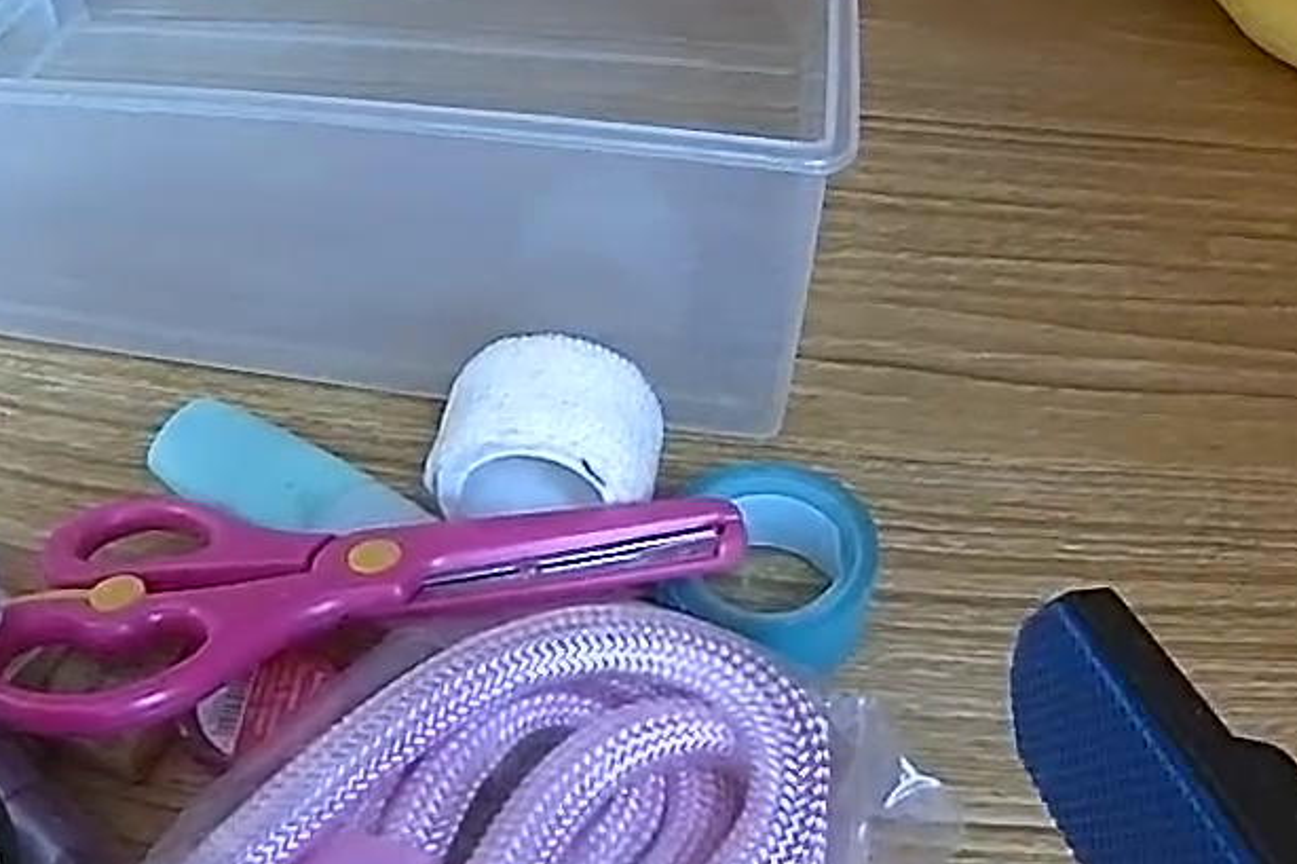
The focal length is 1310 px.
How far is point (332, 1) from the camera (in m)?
0.393
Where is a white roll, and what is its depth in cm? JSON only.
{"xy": [548, 417], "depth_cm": 21.8}
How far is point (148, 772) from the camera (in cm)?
20.4
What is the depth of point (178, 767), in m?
0.205
